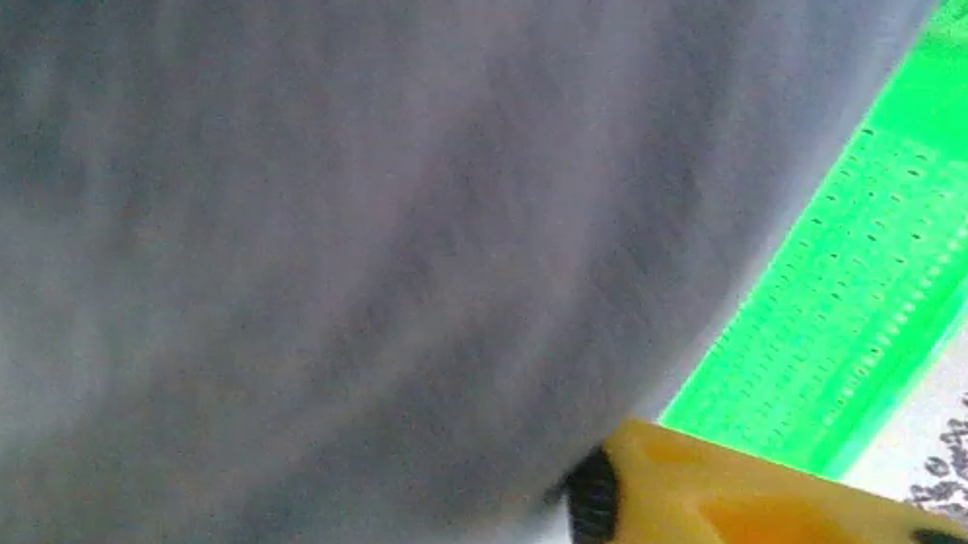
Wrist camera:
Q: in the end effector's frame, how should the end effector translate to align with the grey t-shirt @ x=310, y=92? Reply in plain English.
Move 0.7 centimetres left and 5.0 centimetres up.
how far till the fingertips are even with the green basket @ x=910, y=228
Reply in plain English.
Roughly 21.9 centimetres ahead of the tips.
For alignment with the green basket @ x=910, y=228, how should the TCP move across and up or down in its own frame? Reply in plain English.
Move the gripper 22.6 centimetres right and 9.7 centimetres down.
